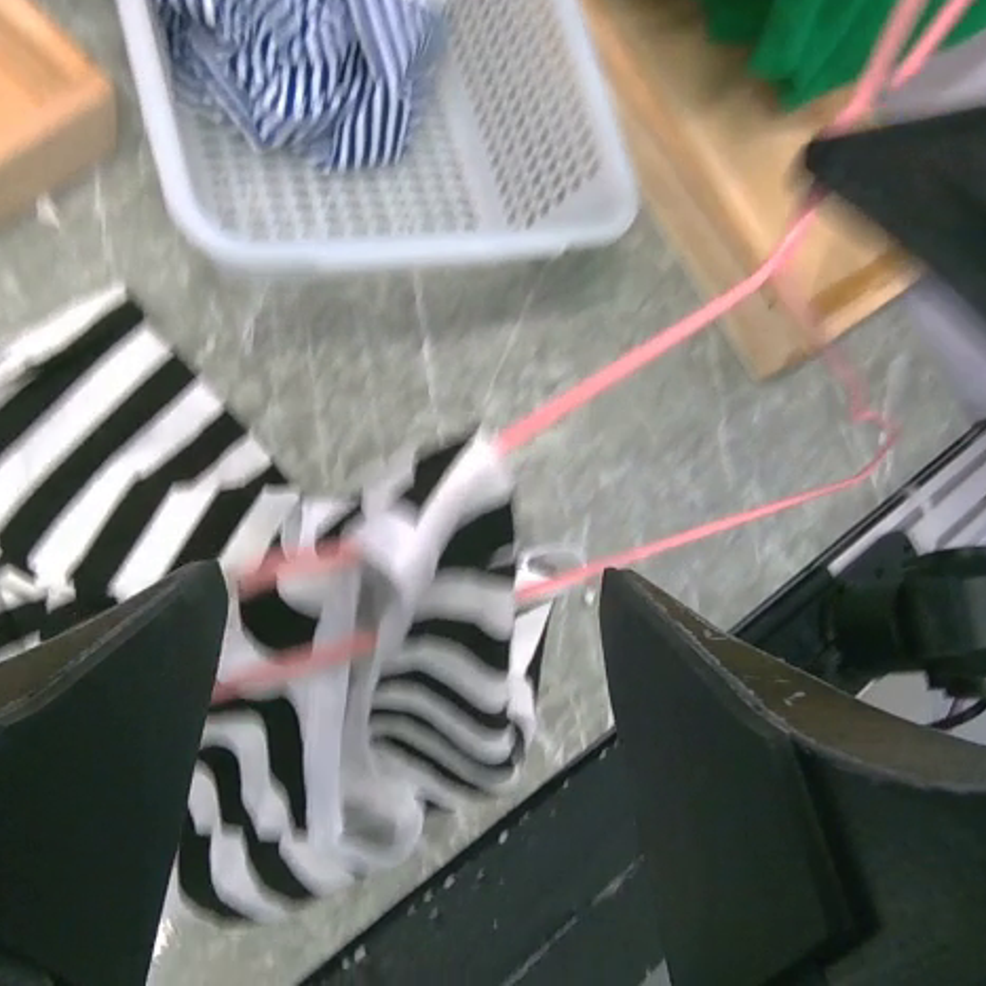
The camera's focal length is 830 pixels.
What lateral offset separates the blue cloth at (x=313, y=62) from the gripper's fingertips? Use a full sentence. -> Relative to the jaws, the side-to-side position of the blue cloth at (x=313, y=62) is 73 mm left.
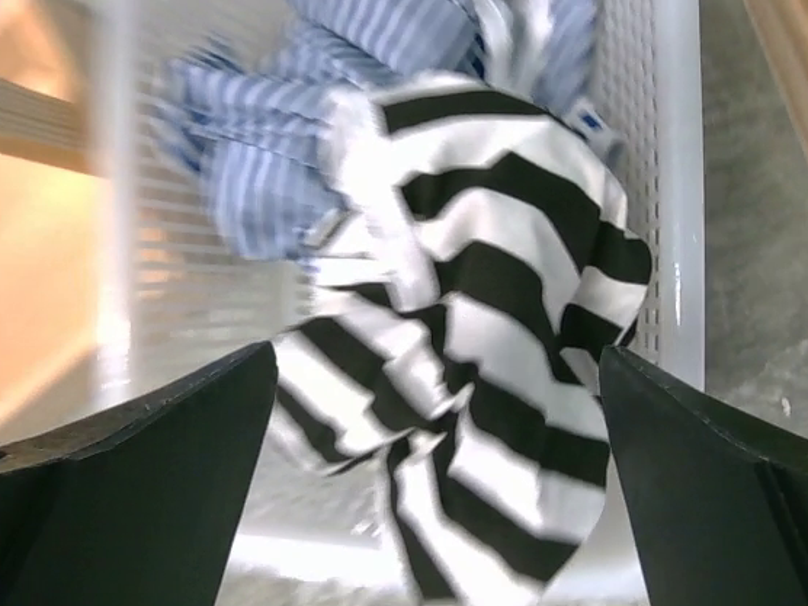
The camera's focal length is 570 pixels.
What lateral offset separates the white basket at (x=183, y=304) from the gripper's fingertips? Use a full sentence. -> Relative to the jaws, the side-to-side position of the white basket at (x=183, y=304) is 137 mm left.
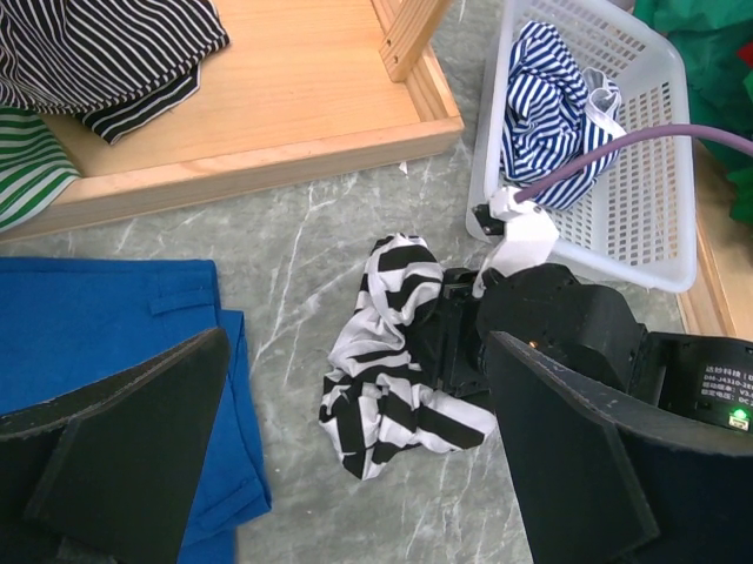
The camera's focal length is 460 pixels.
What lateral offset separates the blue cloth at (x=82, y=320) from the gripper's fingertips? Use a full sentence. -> Relative to the jaws, the side-to-side position of the blue cloth at (x=82, y=320) is 210 mm left.
